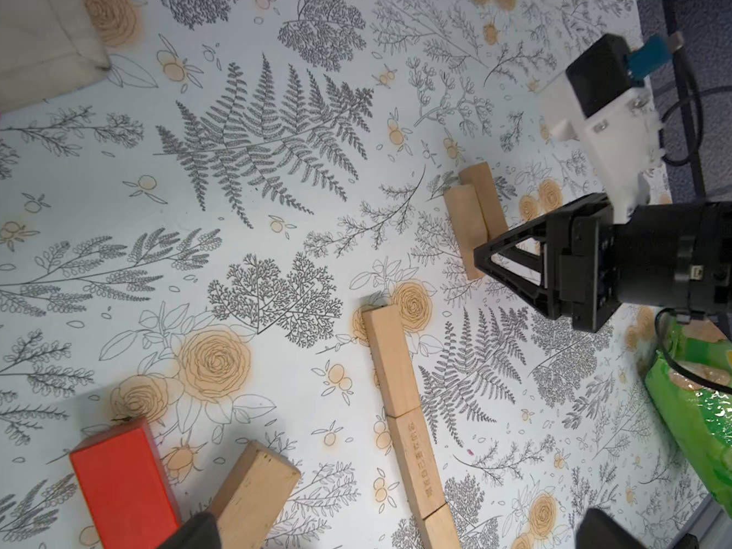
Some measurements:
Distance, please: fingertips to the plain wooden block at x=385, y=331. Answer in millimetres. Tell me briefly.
The distance separating the plain wooden block at x=385, y=331 from the fingertips is 177 mm.
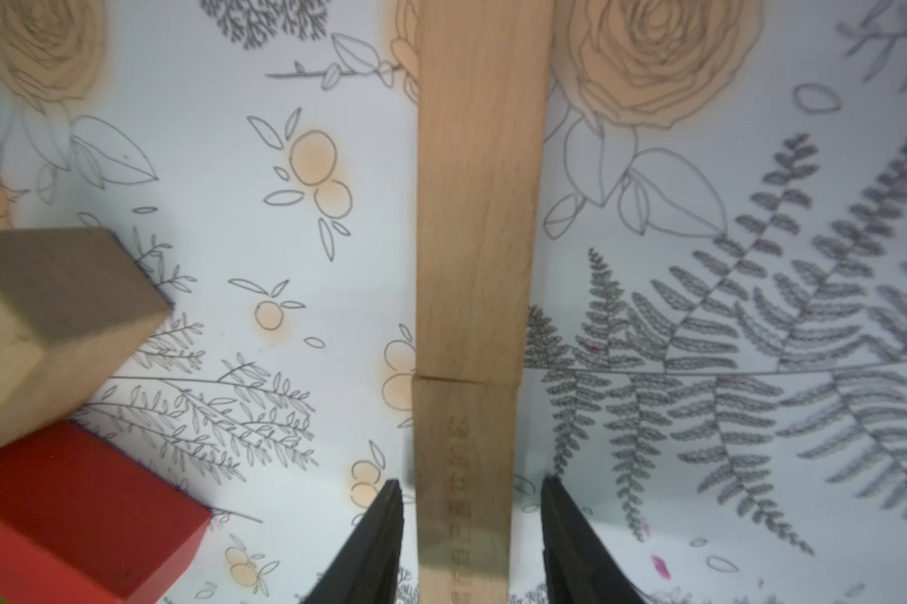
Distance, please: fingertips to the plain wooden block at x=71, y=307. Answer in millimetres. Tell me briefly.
The distance separating the plain wooden block at x=71, y=307 from the fingertips is 108 mm.
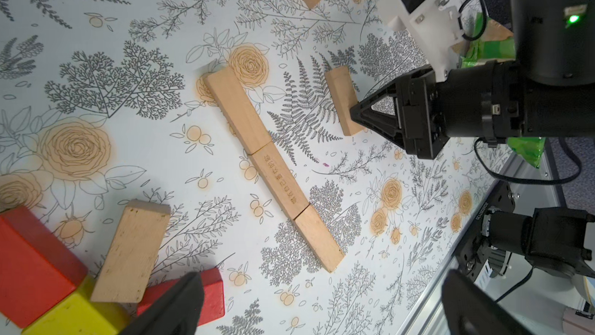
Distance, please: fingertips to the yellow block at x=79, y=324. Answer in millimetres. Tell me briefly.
The distance separating the yellow block at x=79, y=324 from the fingertips is 174 mm.
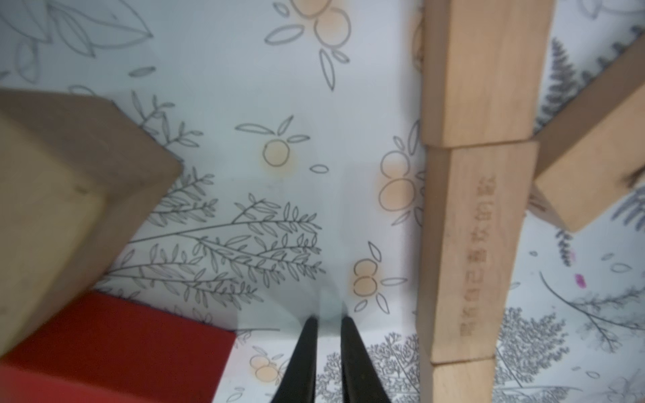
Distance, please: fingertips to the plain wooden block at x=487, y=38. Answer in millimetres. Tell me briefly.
The distance separating the plain wooden block at x=487, y=38 from the fingertips is 103 mm.
